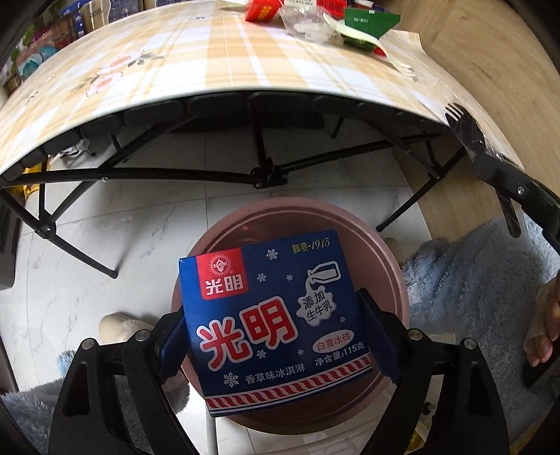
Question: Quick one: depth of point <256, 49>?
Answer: Approx. 10.2 centimeters.

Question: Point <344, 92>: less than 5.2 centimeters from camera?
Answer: Nope.

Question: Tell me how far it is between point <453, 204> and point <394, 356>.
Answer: Approx. 77.4 centimeters.

